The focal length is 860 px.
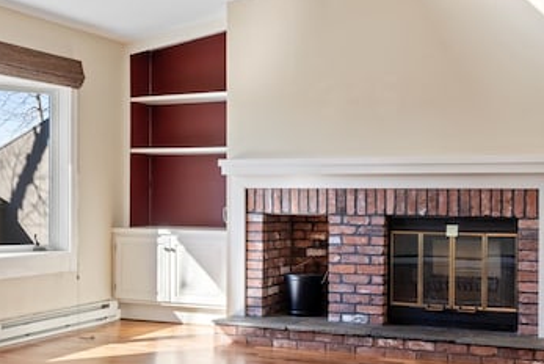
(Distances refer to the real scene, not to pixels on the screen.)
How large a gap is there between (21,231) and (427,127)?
3.08m

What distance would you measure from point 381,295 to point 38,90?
3.00m

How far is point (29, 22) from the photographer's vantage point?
6212 mm

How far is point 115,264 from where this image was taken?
7093 millimetres

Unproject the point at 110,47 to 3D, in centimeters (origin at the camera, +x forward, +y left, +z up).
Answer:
(713, 132, 110)

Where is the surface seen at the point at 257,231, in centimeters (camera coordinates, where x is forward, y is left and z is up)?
(630, 10, -36)

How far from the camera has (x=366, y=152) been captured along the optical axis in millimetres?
6005

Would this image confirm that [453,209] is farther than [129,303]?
No

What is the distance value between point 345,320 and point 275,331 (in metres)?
0.50

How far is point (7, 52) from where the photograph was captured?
5.93 meters

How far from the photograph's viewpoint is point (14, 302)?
6.08m

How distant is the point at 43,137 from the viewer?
6.65 m

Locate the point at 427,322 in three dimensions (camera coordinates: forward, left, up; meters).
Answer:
(5.93, -1.08, -0.97)

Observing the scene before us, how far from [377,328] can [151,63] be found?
3.16m

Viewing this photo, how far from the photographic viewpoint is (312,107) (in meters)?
6.19

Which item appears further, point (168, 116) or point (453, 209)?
point (168, 116)

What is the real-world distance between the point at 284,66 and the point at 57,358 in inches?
102

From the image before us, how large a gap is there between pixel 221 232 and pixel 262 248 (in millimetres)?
459

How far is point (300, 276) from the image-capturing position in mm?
6311

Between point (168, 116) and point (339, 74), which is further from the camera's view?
point (168, 116)

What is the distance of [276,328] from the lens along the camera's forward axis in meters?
5.91
